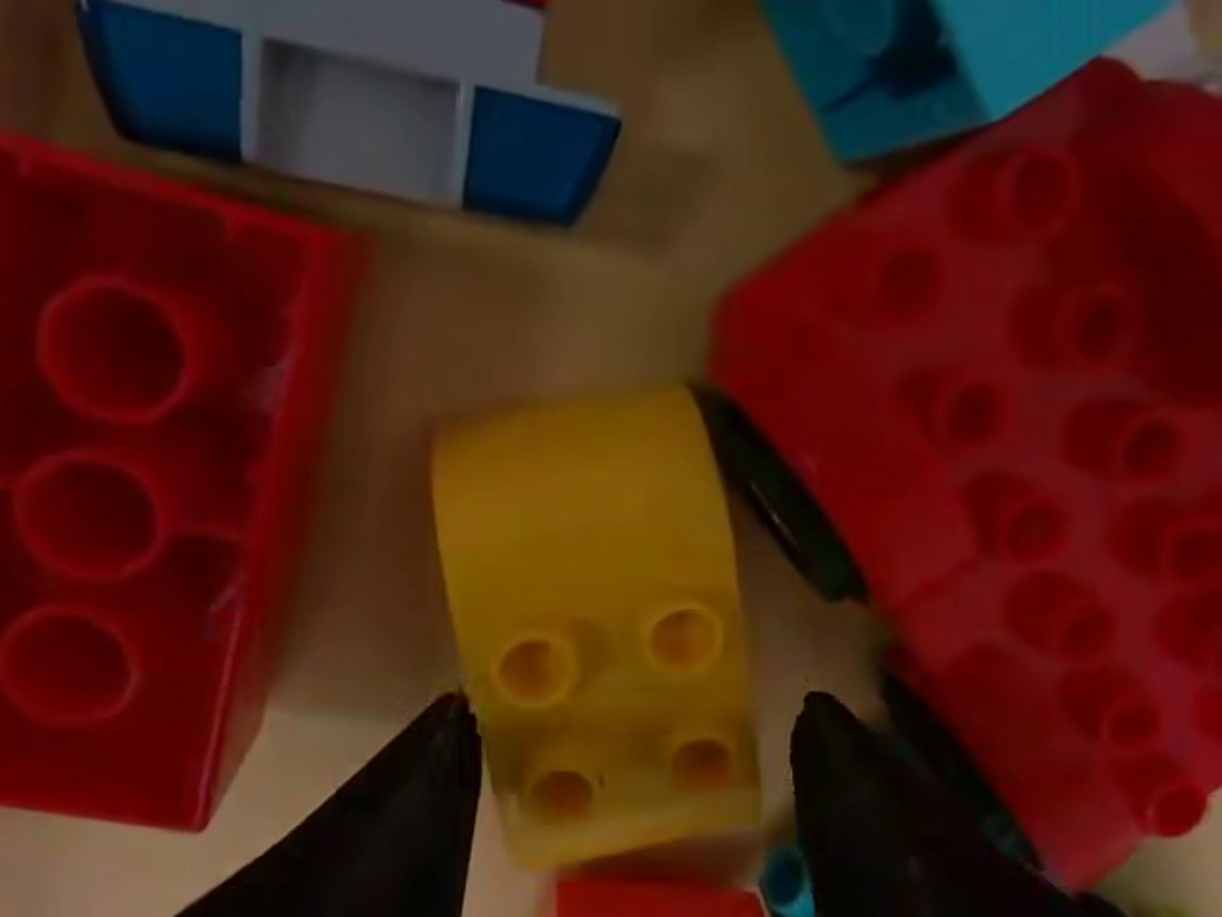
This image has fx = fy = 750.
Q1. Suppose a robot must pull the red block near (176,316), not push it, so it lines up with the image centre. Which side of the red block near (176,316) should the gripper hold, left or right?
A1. Right.

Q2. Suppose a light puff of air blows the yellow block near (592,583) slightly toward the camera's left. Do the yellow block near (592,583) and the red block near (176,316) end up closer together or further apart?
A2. Closer together.

